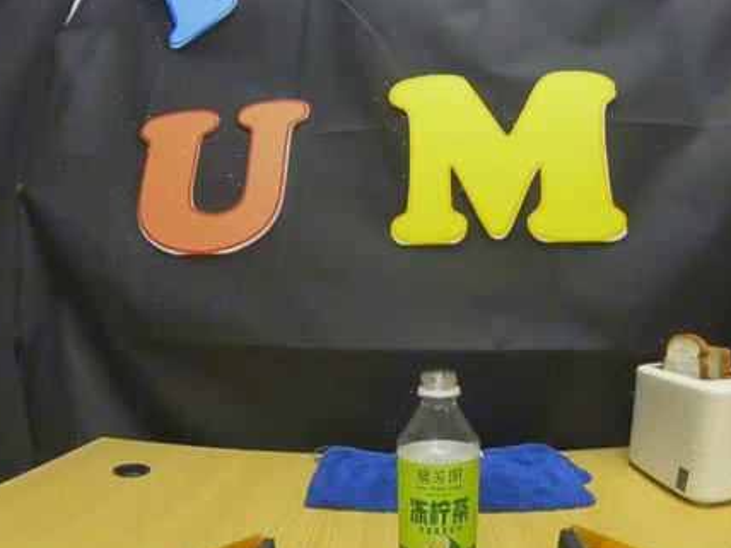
pixel [214, 431] camera depth:
76.8 cm.
pixel [205, 355] to pixel [214, 431] straight line:
13.2 cm.
pixel [550, 410] range from camera:
70.1 cm.
front-most of pixel [665, 29], pixel [181, 499]:
Pixel [181, 499].
pixel [345, 415] depth estimate:
74.1 cm.
distance from pixel [550, 410] to pixel [665, 29]:
72.7 cm.
pixel [205, 355] camera depth:
76.9 cm.
pixel [156, 157] distance from lens:
83.6 cm.
